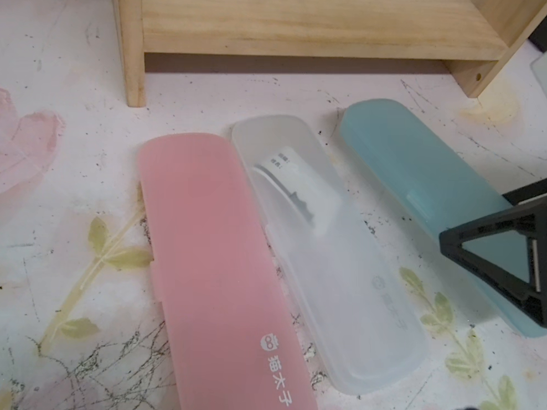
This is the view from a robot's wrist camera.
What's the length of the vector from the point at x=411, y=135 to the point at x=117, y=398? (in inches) Around 11.1in.
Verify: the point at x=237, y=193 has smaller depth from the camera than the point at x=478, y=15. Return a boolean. True
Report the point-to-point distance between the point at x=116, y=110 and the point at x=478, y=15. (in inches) Around 15.6in.
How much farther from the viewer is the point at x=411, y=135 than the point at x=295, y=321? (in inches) Around 2.8in.
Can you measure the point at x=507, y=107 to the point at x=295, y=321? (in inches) Around 15.6in.
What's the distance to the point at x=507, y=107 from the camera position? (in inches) Around 18.4in.
